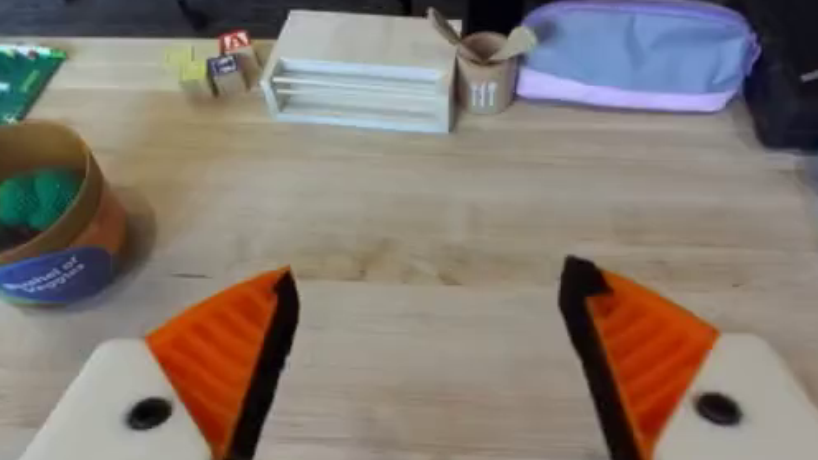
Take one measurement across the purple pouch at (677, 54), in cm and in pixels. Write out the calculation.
Physical size ≈ 22.3 cm
Edges: (535, 49), (755, 58)
Size in pixels = √((755 - 535)² + (58 - 49)²) = 220 px
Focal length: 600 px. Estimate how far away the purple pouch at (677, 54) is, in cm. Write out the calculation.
Distance from the camera = focal length · physical size / size in pixels = 600 · 22.3 / 220 = 60.8 cm
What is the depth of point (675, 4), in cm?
57.7
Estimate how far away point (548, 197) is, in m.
0.58
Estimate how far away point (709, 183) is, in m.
0.58
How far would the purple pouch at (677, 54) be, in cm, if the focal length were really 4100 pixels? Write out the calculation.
Distance from the camera = focal length · physical size / size in pixels = 4100 · 22.3 / 220 = 415.6 cm
